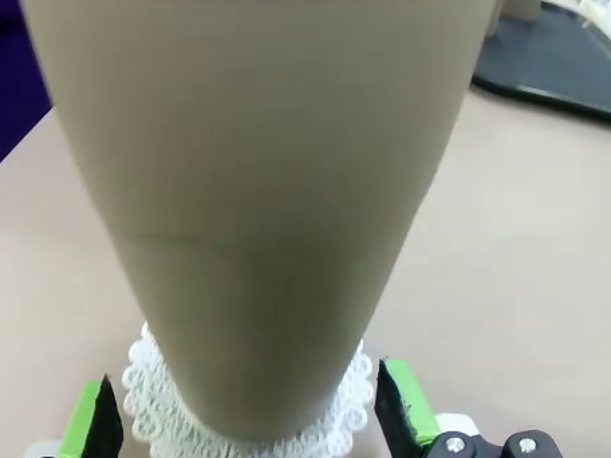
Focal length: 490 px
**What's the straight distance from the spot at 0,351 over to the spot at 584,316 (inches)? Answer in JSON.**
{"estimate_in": 11.0}

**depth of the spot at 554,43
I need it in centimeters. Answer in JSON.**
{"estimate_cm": 48.2}

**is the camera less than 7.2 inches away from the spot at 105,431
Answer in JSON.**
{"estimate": true}

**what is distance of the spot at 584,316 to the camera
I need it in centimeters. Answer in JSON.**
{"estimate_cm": 21.8}

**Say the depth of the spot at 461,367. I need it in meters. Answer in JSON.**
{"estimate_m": 0.196}

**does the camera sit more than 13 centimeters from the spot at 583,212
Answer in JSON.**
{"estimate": true}

